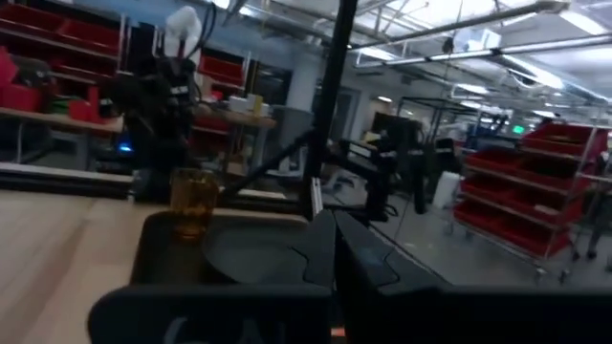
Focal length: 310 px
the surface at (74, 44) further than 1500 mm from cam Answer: yes
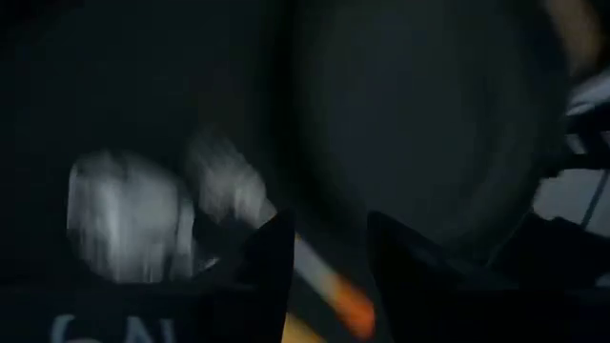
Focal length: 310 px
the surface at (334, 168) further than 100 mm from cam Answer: yes
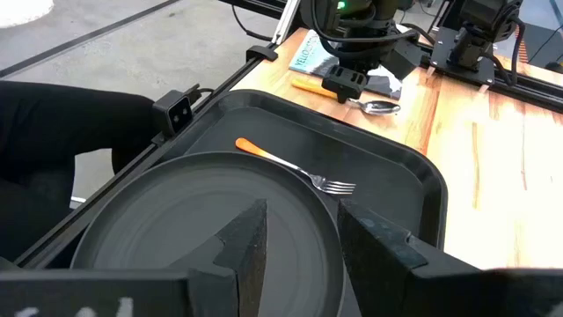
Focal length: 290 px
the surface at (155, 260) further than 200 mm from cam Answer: yes
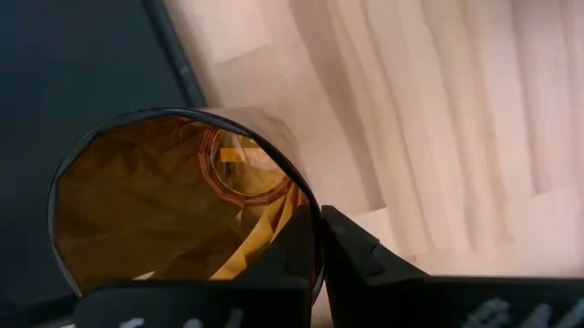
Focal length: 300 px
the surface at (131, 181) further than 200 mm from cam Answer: no
